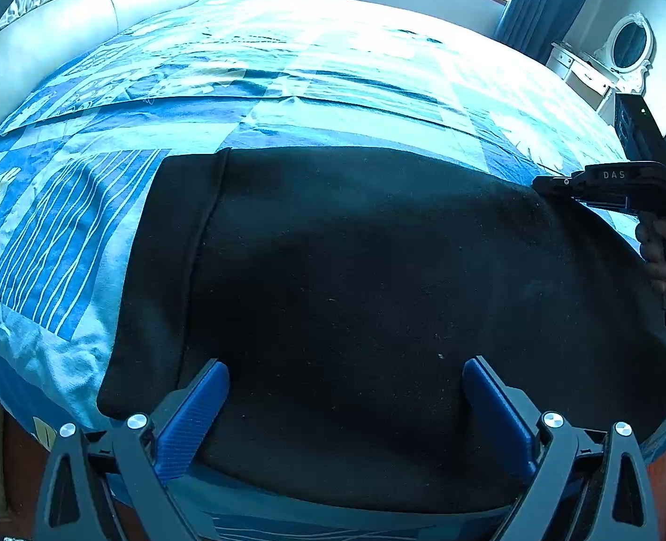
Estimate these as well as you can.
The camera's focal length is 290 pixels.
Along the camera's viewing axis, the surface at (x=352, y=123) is 22.2 cm out.
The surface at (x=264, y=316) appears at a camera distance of 10.7 cm.
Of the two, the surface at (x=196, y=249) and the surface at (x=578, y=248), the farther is the surface at (x=578, y=248).
